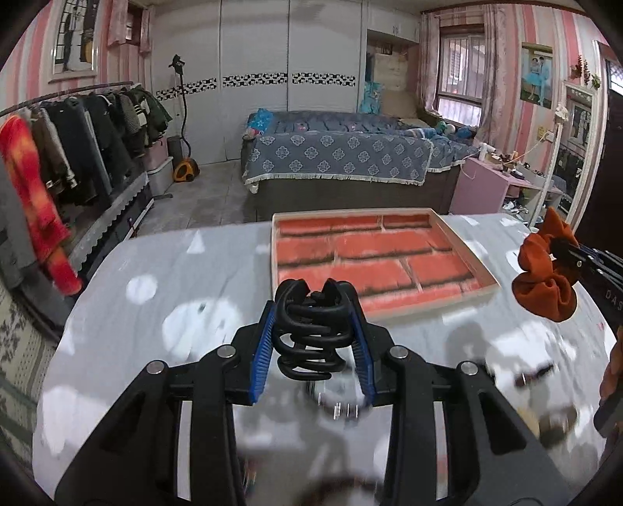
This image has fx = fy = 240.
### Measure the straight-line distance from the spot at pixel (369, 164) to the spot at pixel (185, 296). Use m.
About 1.496 meters

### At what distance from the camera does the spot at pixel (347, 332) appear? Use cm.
About 9.3 centimeters

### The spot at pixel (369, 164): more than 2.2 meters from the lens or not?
No

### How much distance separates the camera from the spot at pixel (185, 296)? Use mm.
About 305 millimeters

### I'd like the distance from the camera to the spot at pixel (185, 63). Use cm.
About 217.0 centimeters

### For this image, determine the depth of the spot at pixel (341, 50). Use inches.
About 98.2 inches

